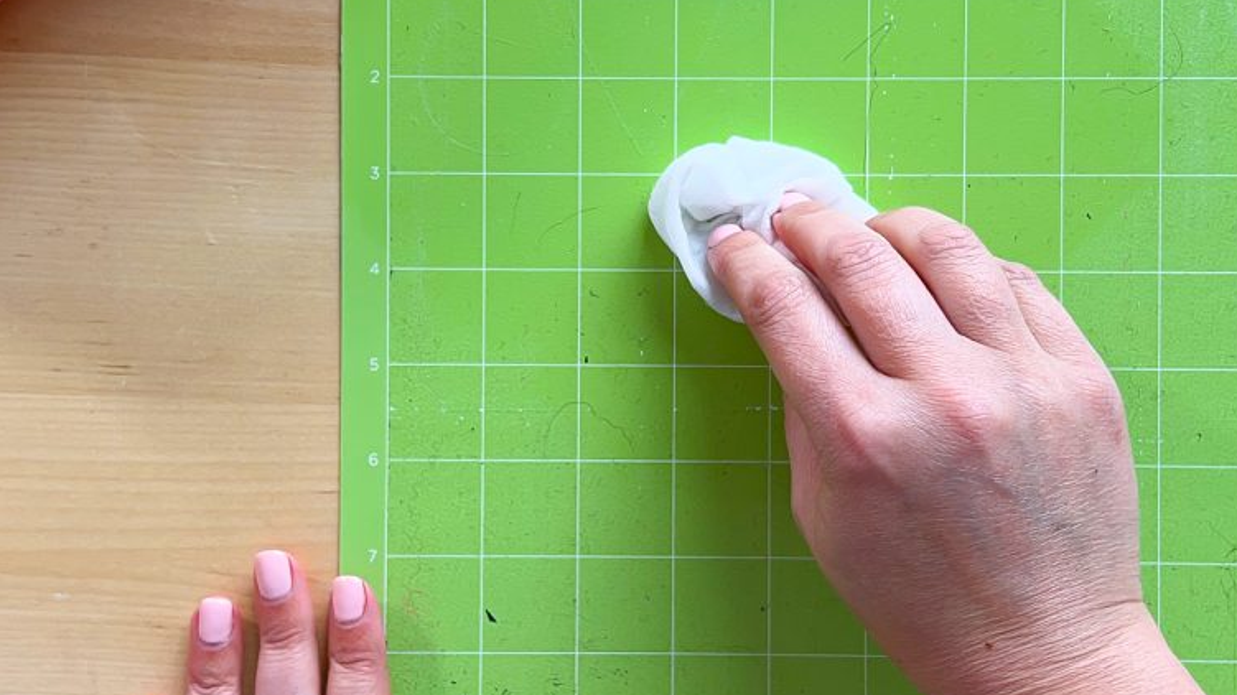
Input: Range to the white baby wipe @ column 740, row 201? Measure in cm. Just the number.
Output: 41.9
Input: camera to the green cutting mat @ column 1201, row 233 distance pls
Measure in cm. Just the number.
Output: 44.7
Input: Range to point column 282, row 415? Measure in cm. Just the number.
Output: 44.8
